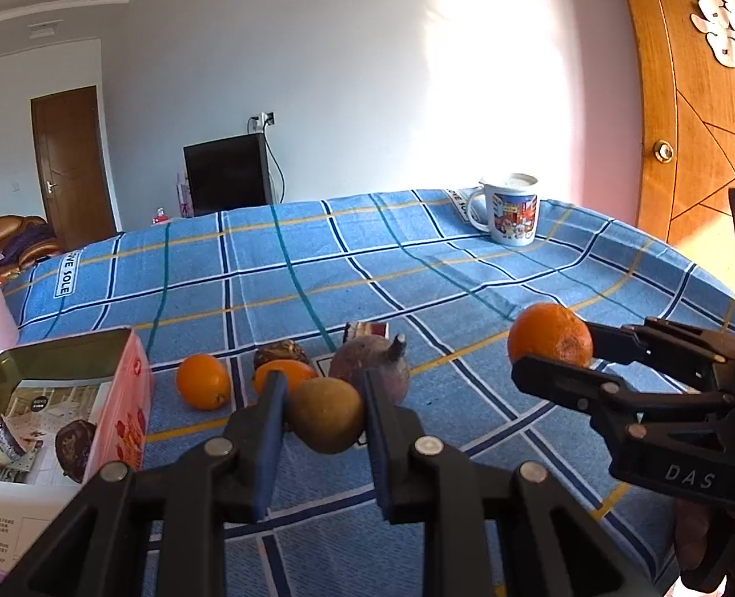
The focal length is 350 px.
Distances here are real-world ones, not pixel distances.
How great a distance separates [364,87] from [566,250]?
1183 millimetres

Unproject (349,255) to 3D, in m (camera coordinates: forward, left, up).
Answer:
(0.448, 0.023, 0.055)

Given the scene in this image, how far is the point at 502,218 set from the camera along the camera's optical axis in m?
0.486

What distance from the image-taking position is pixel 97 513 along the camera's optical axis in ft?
0.150

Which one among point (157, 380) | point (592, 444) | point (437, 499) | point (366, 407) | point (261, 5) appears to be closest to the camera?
point (437, 499)

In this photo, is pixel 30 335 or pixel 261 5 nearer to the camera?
pixel 30 335

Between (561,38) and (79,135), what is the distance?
15.000 ft

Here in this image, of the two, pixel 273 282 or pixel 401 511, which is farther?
pixel 273 282

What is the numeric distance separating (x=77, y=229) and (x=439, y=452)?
4612 mm

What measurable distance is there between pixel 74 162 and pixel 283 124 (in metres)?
3.278

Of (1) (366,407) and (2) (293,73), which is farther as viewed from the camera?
(2) (293,73)

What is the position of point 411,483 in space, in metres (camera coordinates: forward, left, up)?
(0.073, -0.011, -0.043)

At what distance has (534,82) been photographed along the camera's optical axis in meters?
0.914

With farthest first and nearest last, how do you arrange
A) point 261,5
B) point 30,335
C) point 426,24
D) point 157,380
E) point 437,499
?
point 261,5 → point 426,24 → point 30,335 → point 157,380 → point 437,499

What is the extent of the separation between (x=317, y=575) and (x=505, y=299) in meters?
0.290

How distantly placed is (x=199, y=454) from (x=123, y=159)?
413.0 centimetres

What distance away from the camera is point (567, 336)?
0.463 ft

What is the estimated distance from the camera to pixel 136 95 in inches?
90.38

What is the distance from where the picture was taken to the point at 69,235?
115.98 inches

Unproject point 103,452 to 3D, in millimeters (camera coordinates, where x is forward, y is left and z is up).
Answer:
(118, 123, -76)

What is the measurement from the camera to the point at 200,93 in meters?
1.818

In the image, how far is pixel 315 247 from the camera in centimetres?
45.1

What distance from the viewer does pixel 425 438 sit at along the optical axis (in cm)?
8.2
